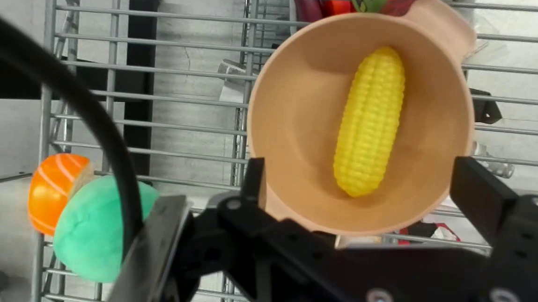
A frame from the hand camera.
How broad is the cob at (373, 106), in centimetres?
roughly 3.4 centimetres
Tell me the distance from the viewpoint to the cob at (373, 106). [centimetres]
roughly 20.6 centimetres
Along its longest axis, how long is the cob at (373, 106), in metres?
roughly 0.093 metres
